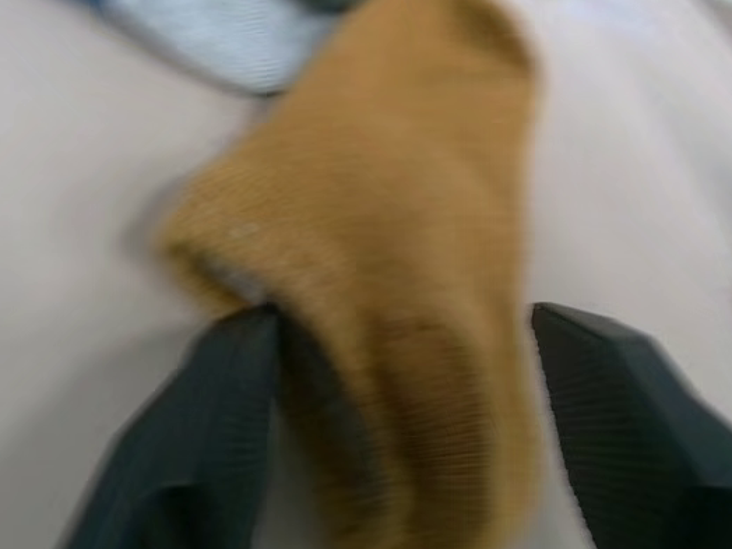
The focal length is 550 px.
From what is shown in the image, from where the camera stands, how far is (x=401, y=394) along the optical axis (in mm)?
93

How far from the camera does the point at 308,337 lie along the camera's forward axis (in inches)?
3.73

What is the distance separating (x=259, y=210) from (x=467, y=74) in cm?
10.3

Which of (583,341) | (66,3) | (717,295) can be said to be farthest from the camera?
(717,295)

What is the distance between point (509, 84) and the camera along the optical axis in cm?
18.7

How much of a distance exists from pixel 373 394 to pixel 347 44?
104 millimetres

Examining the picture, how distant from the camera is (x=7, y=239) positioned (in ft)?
0.294

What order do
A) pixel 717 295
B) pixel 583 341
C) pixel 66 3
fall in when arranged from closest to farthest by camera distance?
1. pixel 583 341
2. pixel 66 3
3. pixel 717 295

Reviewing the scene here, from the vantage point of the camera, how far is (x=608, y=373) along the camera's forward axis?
0.076 metres

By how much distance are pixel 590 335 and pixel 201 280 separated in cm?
6.5

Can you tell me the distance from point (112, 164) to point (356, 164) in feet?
0.164

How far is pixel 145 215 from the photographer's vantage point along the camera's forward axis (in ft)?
0.328

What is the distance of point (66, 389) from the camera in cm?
8.2

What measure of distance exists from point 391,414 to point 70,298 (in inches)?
2.23

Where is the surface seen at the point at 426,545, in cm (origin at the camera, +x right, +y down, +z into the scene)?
(1.0, 4.5, 8.9)

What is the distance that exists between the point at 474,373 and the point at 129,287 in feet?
0.199

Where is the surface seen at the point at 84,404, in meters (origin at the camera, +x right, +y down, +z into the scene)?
(-0.042, 0.020, 0.081)

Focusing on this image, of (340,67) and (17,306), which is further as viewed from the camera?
(340,67)

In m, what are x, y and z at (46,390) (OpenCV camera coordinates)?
(-0.048, 0.017, 0.080)

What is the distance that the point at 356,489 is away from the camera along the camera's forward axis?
8.9 centimetres

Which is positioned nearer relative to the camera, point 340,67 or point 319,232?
point 319,232

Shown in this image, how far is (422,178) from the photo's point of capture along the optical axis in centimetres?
12.7
